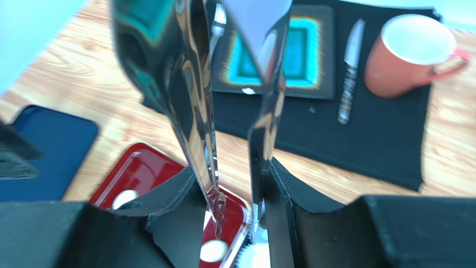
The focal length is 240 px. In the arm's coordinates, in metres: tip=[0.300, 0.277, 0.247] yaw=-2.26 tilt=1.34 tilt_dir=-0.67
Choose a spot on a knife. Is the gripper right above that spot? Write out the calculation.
Knife: at (349, 73)
Where the gripper would land: (253, 211)
Offset right in the picture ≈ 0.178 m
Offset up in the picture ≈ 0.228 m
Picture right, in the arm's axes = (cos(yaw), sin(yaw)) = (cos(-2.26), sin(-2.26)) = (-0.636, -0.772)
Picture up, in the arm's axes = (-sin(yaw), cos(yaw)) = (0.772, -0.636)
Move = offset right · picture right + offset up · picture up = 0.178 · (-0.636, -0.772) + 0.228 · (0.772, -0.636) = (0.063, -0.282) m
Target = tip + move = (0.300, 0.277) + (0.063, -0.282) = (0.363, -0.005) m
Length of the move = √(0.063² + (-0.282)²) = 0.289 m
Lined up (within 0.02 m)? 0.289 ≥ 0.02, so no
